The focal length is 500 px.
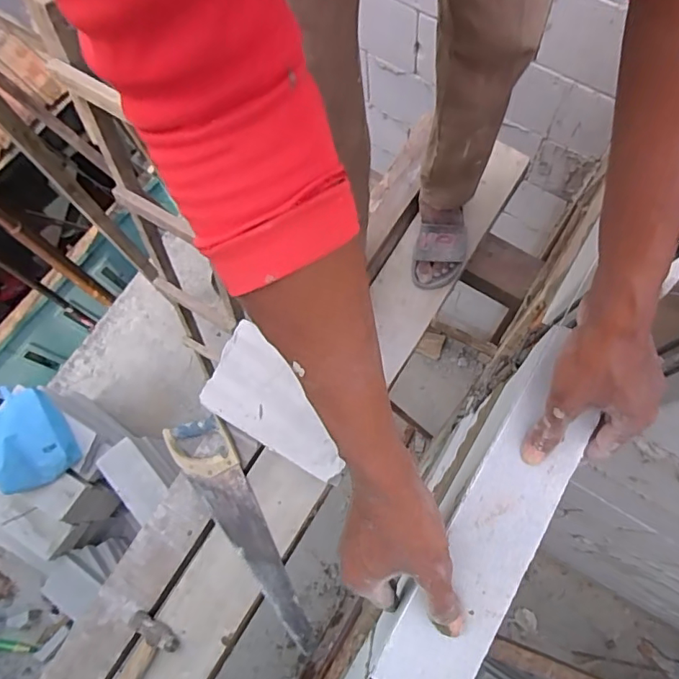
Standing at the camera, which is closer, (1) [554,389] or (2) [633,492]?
(1) [554,389]

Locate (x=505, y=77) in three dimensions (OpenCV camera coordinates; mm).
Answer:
(240, -374, 725)

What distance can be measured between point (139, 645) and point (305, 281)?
1.011 metres

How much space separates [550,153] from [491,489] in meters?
1.375

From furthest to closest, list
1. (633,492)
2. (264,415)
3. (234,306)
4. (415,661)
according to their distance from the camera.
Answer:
(234,306), (264,415), (633,492), (415,661)

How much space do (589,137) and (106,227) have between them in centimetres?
213.6

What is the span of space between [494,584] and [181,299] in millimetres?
2026

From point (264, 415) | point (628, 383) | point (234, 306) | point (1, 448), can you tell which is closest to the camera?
point (628, 383)

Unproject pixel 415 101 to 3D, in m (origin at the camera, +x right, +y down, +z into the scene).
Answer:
(0.243, -0.734, 1.598)

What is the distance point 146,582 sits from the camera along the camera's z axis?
1043 mm

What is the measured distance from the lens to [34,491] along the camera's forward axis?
2.506m

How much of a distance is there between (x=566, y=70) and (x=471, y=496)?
123.3cm

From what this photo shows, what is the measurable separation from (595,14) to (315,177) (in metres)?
1.170

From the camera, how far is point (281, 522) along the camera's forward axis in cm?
101.2

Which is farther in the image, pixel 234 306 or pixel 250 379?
pixel 234 306

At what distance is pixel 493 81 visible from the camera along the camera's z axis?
73.0 centimetres

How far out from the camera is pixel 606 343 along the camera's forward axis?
0.329 metres

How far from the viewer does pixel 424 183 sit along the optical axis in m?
1.040

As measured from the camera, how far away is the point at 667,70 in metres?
0.271

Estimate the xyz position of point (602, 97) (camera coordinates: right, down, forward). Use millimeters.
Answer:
(657, -599, 1229)

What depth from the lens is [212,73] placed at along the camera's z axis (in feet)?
0.762

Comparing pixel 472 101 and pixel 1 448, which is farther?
pixel 1 448

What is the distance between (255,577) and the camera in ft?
3.305
